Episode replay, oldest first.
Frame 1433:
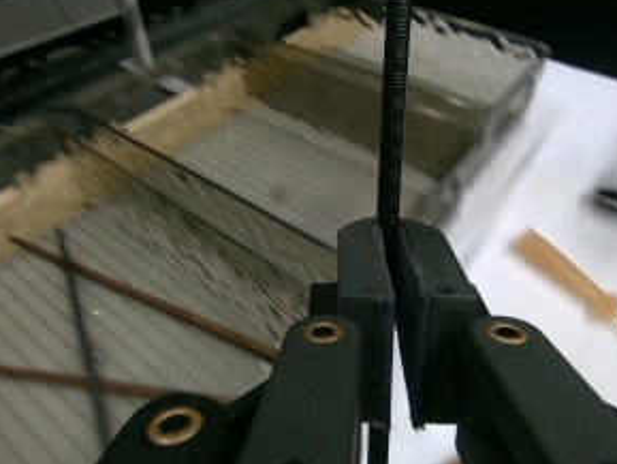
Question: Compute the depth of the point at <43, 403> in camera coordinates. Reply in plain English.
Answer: It's about 0.268 meters away.

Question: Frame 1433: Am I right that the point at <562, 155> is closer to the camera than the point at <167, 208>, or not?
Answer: no

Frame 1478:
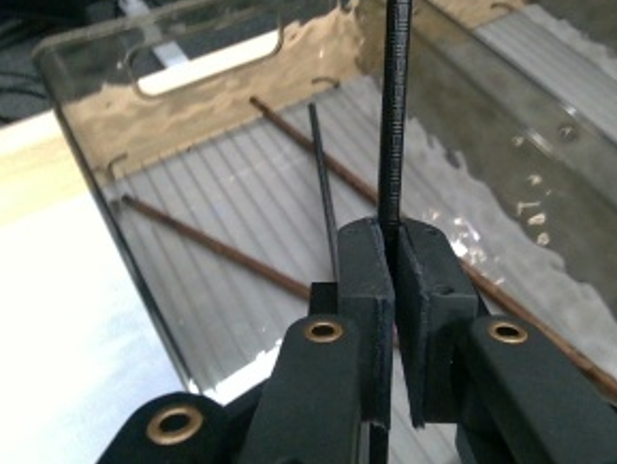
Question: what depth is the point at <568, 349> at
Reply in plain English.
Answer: Roughly 0.198 meters from the viewpoint.

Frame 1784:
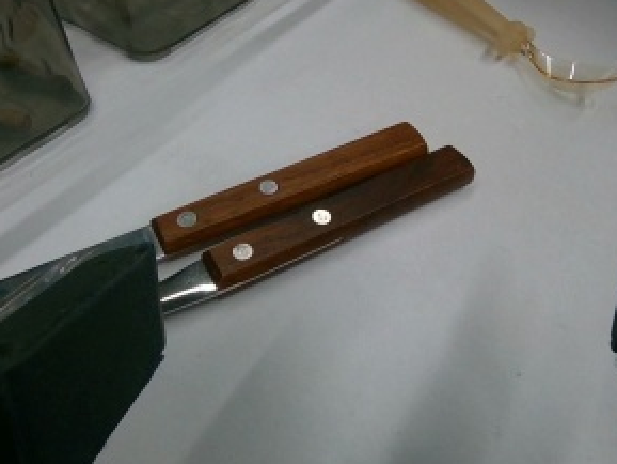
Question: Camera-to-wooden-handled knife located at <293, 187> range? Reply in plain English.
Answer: Maybe 0.151 meters.

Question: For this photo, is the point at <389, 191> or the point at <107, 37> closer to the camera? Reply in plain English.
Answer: Going with the point at <389, 191>.

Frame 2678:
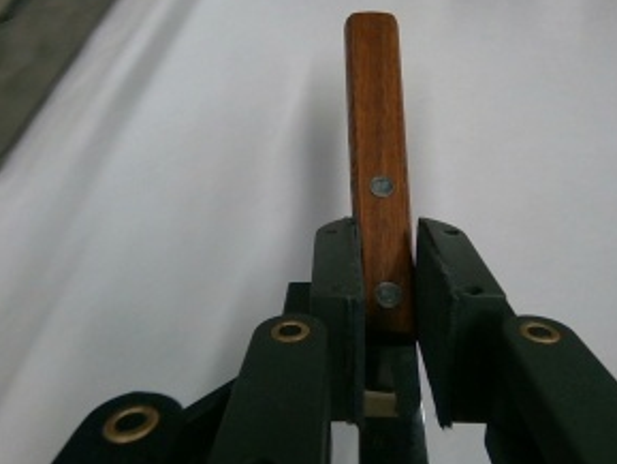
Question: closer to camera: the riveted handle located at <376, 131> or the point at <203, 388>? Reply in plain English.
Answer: Closer: the riveted handle located at <376, 131>

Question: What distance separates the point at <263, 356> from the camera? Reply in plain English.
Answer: Close to 0.064 meters.

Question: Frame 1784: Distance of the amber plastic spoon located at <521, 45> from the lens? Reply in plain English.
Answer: 0.215 meters.

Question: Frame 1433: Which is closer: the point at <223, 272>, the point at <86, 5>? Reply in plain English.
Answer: Should be the point at <223, 272>.

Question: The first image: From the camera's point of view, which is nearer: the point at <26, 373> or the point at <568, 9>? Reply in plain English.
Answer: The point at <26, 373> is in front.

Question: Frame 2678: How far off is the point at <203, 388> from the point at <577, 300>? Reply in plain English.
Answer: 0.115 meters or so.

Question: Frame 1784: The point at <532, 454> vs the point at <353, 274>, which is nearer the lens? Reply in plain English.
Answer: The point at <532, 454> is in front.

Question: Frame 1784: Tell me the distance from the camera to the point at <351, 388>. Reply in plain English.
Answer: I'd estimate 0.123 meters.

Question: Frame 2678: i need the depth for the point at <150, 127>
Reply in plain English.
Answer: It's roughly 0.165 meters from the lens.

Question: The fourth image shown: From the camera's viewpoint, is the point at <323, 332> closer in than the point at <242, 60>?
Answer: yes

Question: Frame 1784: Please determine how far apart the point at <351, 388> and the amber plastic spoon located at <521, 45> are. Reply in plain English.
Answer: Looks like 0.185 meters.

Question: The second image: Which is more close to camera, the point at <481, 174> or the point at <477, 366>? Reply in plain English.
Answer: Closer: the point at <477, 366>

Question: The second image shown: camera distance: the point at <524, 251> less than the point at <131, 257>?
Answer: no

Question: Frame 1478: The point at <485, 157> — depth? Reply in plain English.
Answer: Roughly 0.206 meters.

